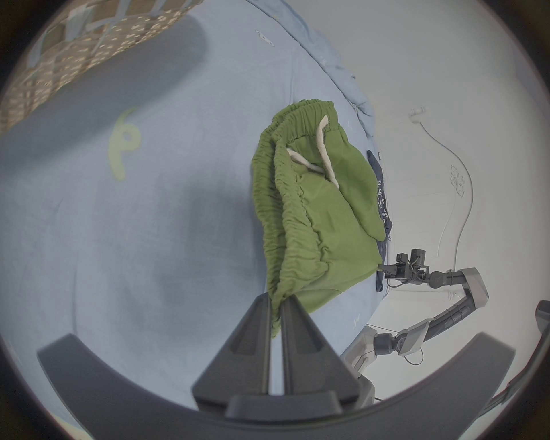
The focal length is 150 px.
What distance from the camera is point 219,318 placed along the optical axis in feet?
0.319

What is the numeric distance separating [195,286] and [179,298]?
0.045ft

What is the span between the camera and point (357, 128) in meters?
0.564

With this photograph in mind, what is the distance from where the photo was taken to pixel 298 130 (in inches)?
5.48

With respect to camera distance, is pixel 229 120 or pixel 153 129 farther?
pixel 229 120

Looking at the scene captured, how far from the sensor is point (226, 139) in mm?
116

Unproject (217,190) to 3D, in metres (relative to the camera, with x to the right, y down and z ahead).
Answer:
(-0.045, -0.023, 0.110)

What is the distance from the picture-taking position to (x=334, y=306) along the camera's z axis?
228mm

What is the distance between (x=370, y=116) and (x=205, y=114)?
3.330ft

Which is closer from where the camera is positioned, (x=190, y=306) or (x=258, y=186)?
(x=190, y=306)

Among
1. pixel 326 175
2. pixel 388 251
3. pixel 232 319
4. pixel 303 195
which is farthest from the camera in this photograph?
pixel 388 251

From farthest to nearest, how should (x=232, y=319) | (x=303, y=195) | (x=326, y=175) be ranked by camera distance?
1. (x=326, y=175)
2. (x=303, y=195)
3. (x=232, y=319)

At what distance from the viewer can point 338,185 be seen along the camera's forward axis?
0.179 meters

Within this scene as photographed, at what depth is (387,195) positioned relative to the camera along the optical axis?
0.896 meters

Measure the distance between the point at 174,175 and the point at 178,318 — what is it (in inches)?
3.85

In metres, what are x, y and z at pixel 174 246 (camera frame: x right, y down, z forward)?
(-0.066, 0.017, 0.084)

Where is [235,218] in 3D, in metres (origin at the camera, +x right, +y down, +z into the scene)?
(-0.033, -0.002, 0.119)

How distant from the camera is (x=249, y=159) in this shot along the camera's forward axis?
0.434ft

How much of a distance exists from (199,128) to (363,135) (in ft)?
2.814

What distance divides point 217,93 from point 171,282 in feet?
0.543

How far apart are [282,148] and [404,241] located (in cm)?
104.2

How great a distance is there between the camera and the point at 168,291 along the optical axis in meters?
0.077

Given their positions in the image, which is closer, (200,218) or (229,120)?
(200,218)
